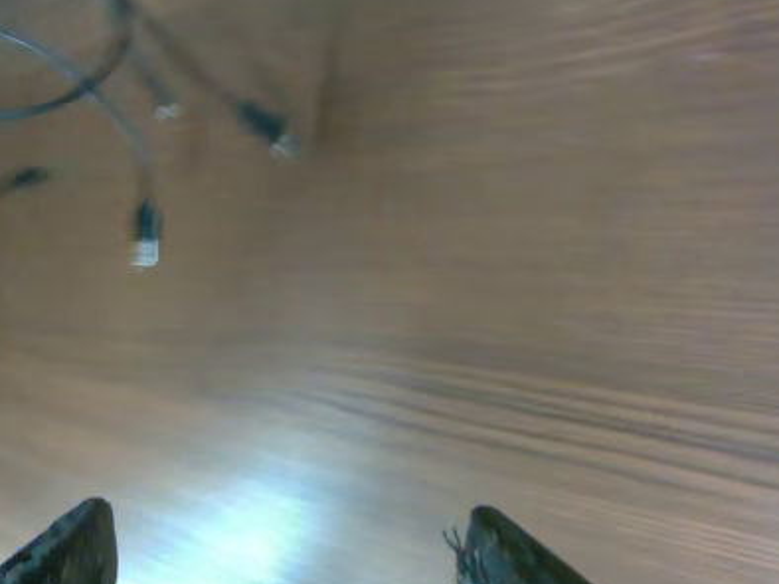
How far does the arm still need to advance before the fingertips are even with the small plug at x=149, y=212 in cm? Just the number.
39.5
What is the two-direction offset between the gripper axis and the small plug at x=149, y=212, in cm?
11.3 left, then 7.0 down
